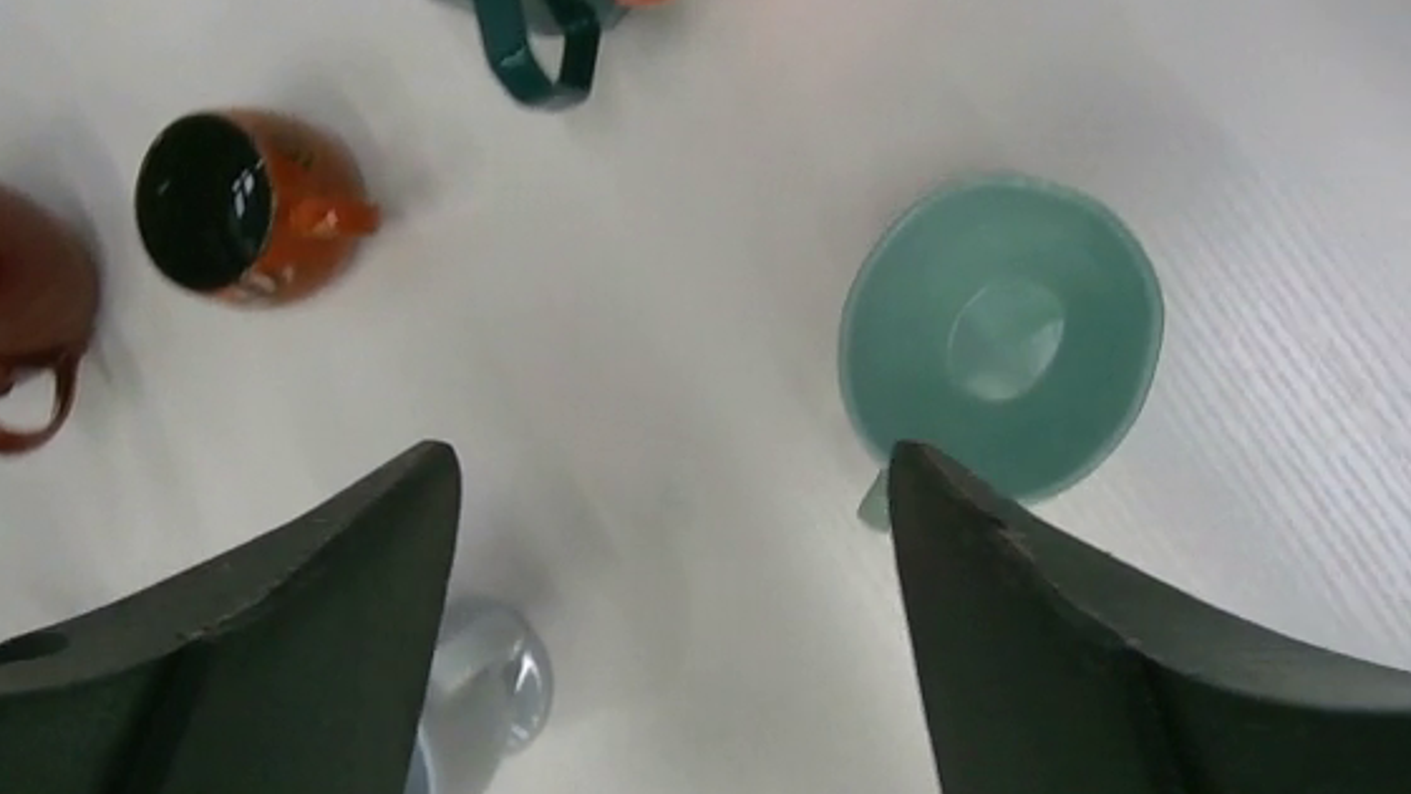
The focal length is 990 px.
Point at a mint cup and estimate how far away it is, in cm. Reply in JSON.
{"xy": [999, 336], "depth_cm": 33.0}
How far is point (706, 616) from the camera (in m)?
0.371
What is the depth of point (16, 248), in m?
0.419
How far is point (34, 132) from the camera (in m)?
0.500
